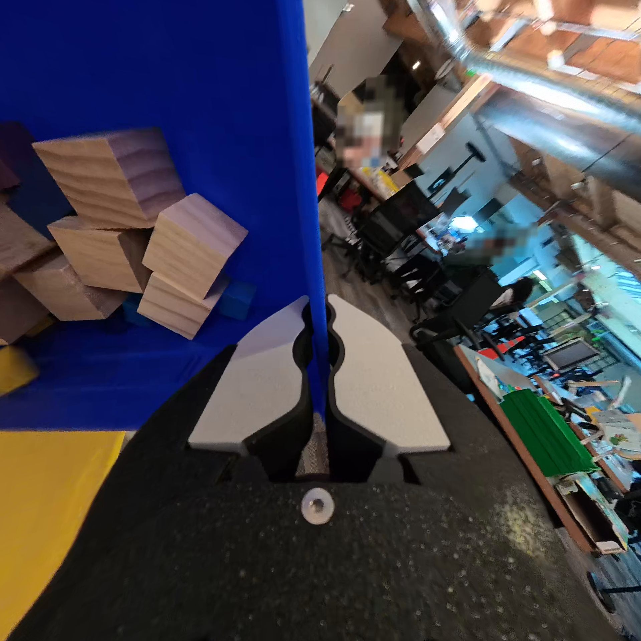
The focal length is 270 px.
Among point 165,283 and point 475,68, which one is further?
point 475,68

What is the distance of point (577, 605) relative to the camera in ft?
0.14

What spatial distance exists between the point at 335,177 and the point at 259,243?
2708 mm

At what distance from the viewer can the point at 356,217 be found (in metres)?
2.68

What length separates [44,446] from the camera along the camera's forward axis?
211mm

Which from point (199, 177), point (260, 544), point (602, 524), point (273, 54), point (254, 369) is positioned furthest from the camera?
point (602, 524)

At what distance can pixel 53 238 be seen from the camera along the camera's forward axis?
16.1 cm

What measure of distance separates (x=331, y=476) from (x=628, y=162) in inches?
184.32

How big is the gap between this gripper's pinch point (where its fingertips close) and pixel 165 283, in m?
0.09

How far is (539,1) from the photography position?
3006 millimetres

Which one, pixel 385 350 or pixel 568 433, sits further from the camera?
pixel 568 433

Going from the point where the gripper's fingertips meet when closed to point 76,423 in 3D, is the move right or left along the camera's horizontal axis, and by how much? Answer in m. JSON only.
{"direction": "left", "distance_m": 0.136}

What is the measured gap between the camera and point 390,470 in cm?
5.8

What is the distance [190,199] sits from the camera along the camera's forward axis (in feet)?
0.50

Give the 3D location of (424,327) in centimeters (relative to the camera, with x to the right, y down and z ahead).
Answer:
(74.5, 4.9, 193.4)

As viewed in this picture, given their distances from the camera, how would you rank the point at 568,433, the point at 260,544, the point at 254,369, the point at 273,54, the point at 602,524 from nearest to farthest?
1. the point at 260,544
2. the point at 254,369
3. the point at 273,54
4. the point at 602,524
5. the point at 568,433

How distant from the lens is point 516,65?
11.624 ft

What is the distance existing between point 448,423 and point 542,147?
209.13 inches

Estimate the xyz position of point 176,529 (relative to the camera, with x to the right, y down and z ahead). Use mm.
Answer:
(-25, 36, 46)

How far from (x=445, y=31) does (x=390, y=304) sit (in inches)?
173.62

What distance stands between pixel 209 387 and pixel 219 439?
1.8 cm

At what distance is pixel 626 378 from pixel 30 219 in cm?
394.4

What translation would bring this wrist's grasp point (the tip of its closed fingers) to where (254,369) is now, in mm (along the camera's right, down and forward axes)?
(-20, 25, -60)

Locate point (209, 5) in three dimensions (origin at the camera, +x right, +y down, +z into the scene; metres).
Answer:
(-0.047, -0.134, 0.114)

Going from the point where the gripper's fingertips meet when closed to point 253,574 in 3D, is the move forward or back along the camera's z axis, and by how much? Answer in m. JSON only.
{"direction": "back", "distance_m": 0.102}

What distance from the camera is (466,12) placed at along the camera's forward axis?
405.1 cm
